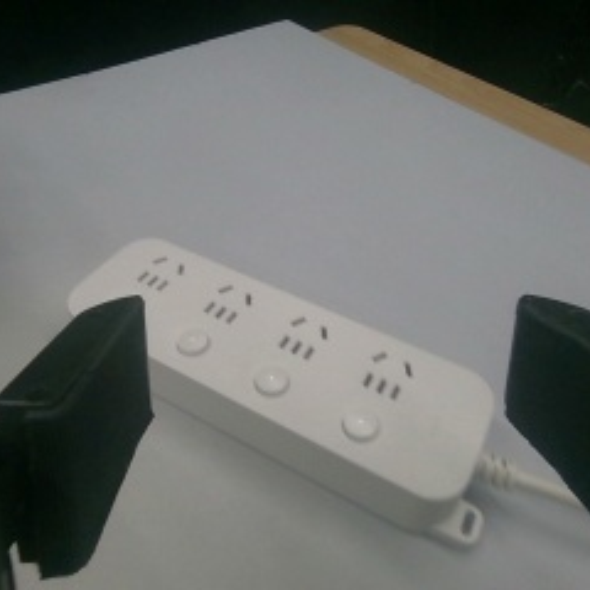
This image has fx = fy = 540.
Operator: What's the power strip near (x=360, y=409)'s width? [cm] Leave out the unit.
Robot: 7.2
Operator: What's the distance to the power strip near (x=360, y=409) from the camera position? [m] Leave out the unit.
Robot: 0.224
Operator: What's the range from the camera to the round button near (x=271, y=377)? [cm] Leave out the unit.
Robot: 23.4
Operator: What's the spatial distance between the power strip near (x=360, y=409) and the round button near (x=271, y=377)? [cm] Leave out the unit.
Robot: 4.0
